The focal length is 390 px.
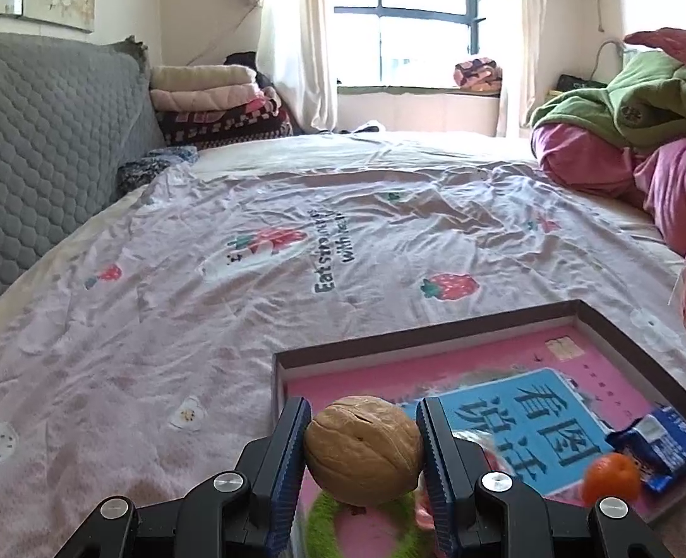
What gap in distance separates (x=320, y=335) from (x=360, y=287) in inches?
3.64

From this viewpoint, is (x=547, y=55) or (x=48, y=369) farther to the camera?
(x=547, y=55)

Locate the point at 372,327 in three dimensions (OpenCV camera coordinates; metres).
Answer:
(0.029, 0.048, 0.386)

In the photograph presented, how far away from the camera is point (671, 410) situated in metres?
0.197

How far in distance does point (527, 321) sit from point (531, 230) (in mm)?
292

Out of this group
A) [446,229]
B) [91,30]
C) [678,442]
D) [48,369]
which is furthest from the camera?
[91,30]

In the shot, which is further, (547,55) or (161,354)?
(547,55)

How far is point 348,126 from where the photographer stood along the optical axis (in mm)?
2685

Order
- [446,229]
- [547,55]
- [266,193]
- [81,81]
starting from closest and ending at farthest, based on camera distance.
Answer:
[446,229]
[266,193]
[81,81]
[547,55]

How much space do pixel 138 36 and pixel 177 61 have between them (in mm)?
480

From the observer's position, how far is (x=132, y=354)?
338mm

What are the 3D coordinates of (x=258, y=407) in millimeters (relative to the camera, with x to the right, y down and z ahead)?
(-68, 99, 290)

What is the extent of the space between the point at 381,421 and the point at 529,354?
275 millimetres

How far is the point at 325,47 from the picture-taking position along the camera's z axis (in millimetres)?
2258

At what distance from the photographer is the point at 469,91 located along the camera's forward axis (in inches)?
103.51

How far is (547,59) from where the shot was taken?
8.108 feet

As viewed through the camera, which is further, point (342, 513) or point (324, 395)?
point (324, 395)

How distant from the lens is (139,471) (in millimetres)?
217

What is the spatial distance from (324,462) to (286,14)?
2740 millimetres

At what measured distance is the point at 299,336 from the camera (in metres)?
0.376

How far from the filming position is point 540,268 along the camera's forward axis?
0.476 meters

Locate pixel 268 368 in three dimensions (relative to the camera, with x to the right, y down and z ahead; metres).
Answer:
(-0.066, 0.077, 0.332)

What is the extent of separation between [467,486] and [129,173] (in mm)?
1304
